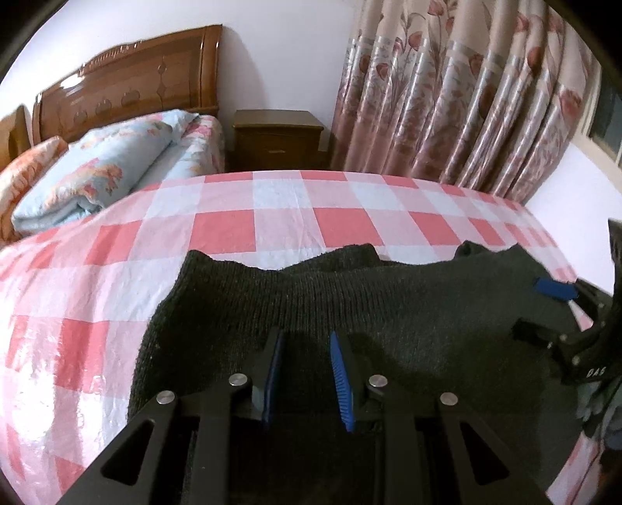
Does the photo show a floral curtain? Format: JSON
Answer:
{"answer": true}
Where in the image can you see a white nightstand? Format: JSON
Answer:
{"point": null}
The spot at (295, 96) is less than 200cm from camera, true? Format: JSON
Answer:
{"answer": true}
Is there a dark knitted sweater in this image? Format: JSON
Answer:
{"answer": true}
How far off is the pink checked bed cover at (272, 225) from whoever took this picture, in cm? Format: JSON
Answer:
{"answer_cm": 21}
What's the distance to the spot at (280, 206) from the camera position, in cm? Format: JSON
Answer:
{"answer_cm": 22}
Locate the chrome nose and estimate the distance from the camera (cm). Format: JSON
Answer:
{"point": null, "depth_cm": null}
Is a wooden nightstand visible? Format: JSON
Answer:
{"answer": true}
